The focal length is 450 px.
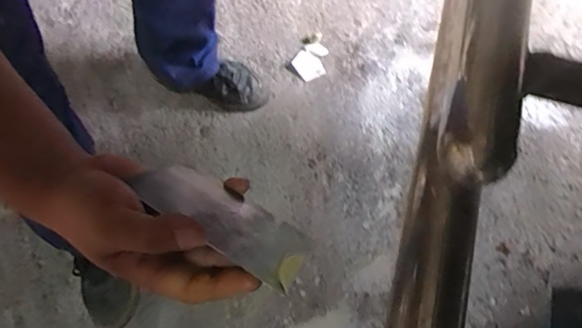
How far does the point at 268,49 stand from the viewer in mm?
1060

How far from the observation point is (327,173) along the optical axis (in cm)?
95.7

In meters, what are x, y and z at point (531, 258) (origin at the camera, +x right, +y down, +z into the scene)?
(0.478, 0.188, 0.902)

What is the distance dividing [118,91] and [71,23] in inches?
9.28

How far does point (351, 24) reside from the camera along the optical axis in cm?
108.7

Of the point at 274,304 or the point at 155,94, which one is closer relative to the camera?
the point at 274,304

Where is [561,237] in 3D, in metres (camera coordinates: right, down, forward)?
(0.548, 0.149, 0.920)

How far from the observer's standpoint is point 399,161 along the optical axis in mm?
972

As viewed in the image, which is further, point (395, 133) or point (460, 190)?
point (395, 133)

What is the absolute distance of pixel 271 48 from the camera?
1061 mm

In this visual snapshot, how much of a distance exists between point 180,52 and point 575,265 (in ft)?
2.868

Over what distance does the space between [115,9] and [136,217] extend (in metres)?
0.996

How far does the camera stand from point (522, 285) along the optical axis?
0.885m

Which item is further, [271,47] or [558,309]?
[271,47]

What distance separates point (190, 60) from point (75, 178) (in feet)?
2.085

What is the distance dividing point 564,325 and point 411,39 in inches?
30.97

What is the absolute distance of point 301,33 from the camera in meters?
1.066

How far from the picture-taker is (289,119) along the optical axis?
99.9 cm

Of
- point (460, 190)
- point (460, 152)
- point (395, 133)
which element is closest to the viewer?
point (460, 152)

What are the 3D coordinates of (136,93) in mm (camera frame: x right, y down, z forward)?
(-349, -160, 1023)

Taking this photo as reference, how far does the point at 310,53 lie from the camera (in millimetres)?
1052

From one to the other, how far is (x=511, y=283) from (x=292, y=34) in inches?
27.90

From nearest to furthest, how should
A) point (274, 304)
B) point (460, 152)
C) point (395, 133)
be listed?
point (460, 152), point (274, 304), point (395, 133)
